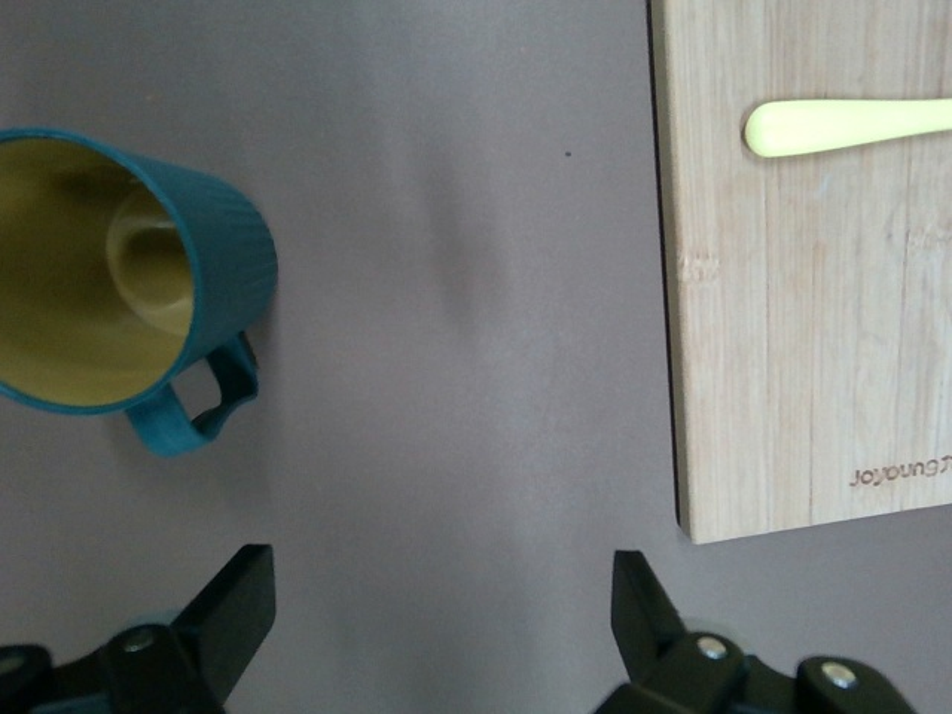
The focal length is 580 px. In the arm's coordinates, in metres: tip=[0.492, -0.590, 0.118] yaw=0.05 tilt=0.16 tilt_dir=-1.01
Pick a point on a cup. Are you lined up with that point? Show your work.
Cup: at (112, 274)
Spot straight below the gripper: (439, 431)
Offset right in the picture ≈ -0.139 m
Offset up in the picture ≈ 0.083 m
Picture right, in the arm's axes = (cos(yaw), sin(yaw)) = (cos(0.05), sin(0.05)) = (0.999, 0.050)
Picture up, in the arm's axes = (-sin(yaw), cos(yaw)) = (-0.050, 0.999)
Move = offset right × picture right + offset up × picture up = -0.139 × (0.999, 0.050) + 0.083 × (-0.050, 0.999) = (-0.143, 0.076) m
New position = tip + move = (0.492, -0.590) + (-0.143, 0.076) = (0.349, -0.514) m
Length of the move = √((-0.143)² + 0.076²) = 0.162 m
Lined up (within 0.02 m)? 0.162 ≥ 0.02, so no
